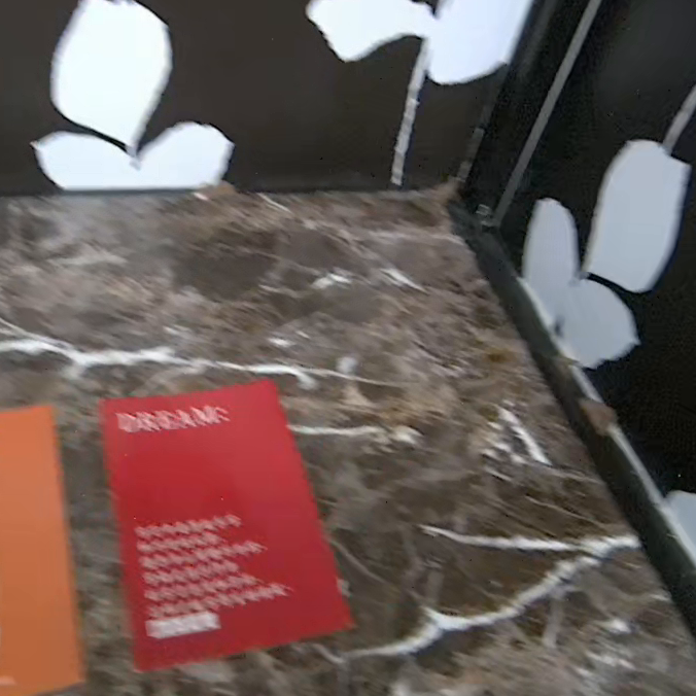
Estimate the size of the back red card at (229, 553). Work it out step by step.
Physical span ≈ 13.7 cm
Endpoints: (205, 390), (244, 651)
Apparent span = sqrt((244 - 205)^2 + (651 - 390)^2) = 264 px
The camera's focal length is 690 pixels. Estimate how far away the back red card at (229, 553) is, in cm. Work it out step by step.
Depth = focal length * physical span / apparent span = 690 * 13.7 / 264 = 35.8 cm
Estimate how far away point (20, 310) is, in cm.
41.0
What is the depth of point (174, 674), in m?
0.294
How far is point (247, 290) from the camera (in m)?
0.450
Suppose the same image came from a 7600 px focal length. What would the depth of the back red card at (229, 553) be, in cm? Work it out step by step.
Depth = focal length * physical span / apparent span = 7600 * 13.7 / 264 = 394.4 cm
